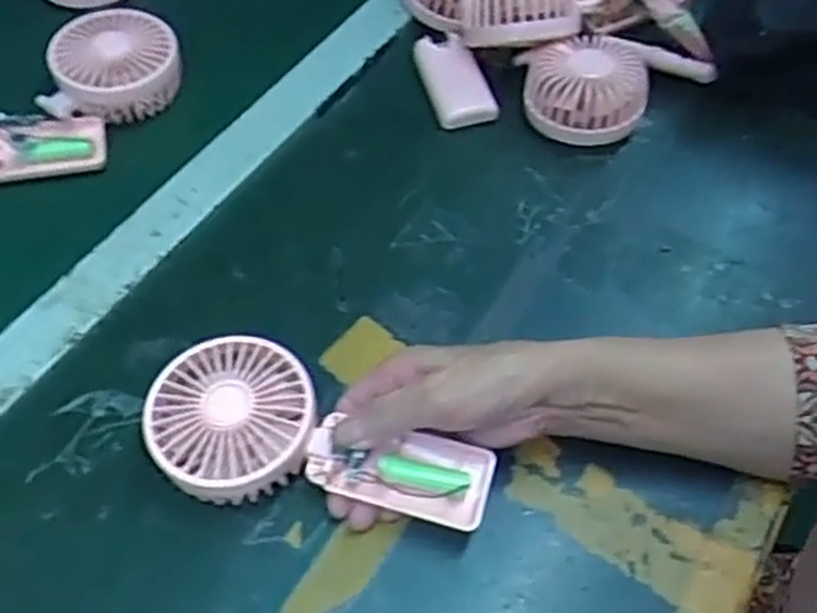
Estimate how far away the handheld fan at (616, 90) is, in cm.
61.4
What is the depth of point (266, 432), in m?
0.433
